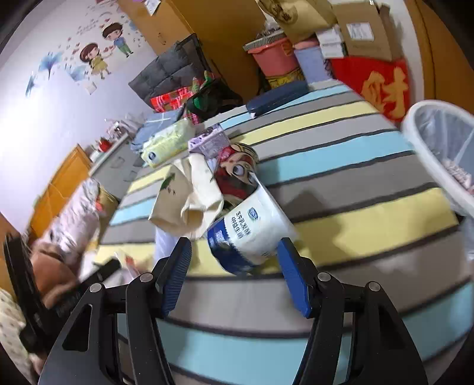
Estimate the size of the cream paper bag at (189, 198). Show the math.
Physical span ≈ 7.5 cm
Edge pixels: (171, 234), (207, 165)
Span in pixels = √((207 - 171)² + (234 - 165)²) = 78 px
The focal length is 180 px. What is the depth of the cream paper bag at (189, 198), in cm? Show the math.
Distance = focal length · physical span / span in pixels = 180 · 7.5 / 78 = 17.3 cm
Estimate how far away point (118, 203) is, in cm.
113.0
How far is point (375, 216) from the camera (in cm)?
11.6
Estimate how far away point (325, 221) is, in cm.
14.0
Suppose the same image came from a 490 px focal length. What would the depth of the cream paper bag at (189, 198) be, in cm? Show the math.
Distance = focal length · physical span / span in pixels = 490 · 7.5 / 78 = 47.1 cm
